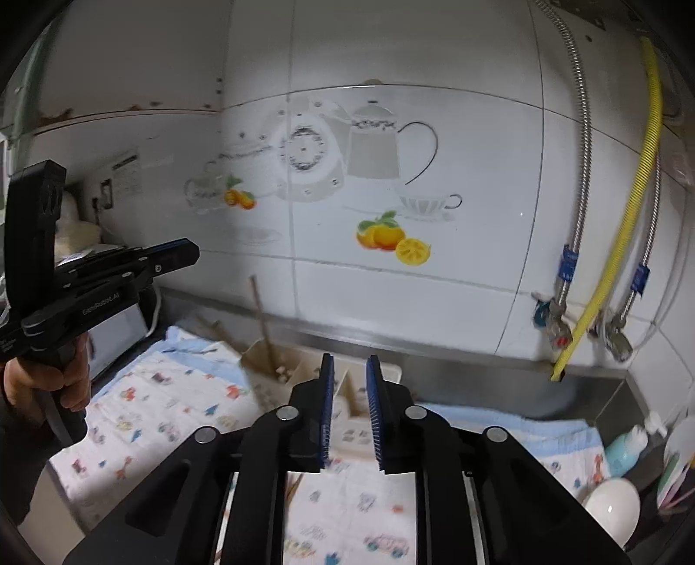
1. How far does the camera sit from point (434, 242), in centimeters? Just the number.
32.2
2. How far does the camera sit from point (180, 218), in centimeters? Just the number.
43.7
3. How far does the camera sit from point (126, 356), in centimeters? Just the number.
47.5
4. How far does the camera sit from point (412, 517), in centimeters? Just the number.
24.6
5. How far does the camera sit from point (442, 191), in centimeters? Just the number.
28.9
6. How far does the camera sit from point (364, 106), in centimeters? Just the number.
26.7
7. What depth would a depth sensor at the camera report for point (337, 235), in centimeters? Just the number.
36.0
